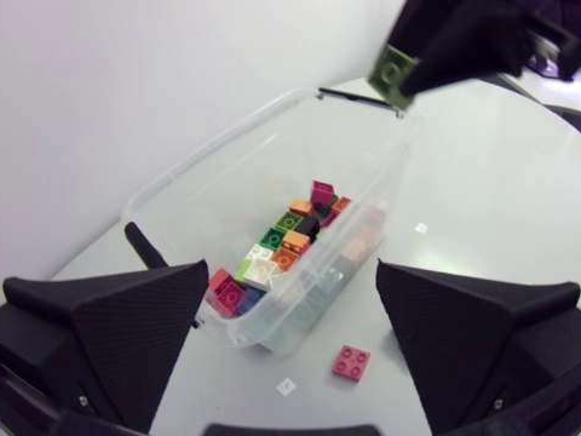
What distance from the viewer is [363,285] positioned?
0.333m

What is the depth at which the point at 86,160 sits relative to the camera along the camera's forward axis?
40.6 cm

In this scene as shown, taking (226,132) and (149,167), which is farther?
(149,167)

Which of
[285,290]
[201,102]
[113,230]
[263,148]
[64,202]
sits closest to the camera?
[285,290]

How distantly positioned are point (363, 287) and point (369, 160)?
0.534 ft

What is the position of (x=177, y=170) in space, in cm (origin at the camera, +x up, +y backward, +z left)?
(4.8, -26.4, 11.7)

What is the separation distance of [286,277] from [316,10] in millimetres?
755

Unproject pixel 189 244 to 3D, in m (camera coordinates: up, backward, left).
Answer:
(-0.031, -0.301, 0.116)

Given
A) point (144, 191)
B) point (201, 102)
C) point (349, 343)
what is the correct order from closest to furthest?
point (144, 191), point (349, 343), point (201, 102)

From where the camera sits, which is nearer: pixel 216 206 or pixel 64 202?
pixel 216 206

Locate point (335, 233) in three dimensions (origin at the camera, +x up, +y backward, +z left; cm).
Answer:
(-1.0, -17.6, -2.9)

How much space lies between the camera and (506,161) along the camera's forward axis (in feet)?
1.403

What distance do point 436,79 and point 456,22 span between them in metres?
0.038

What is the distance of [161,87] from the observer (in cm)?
45.2

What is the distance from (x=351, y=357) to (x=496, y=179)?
410 mm

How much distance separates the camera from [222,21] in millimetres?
458

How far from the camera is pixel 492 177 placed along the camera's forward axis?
0.408m

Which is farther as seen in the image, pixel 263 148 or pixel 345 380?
pixel 263 148

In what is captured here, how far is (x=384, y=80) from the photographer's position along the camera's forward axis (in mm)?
144

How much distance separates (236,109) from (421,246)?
49.6 centimetres

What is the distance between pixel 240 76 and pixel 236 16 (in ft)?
0.480

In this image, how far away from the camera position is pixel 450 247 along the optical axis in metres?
0.339

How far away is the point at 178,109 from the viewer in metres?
0.502
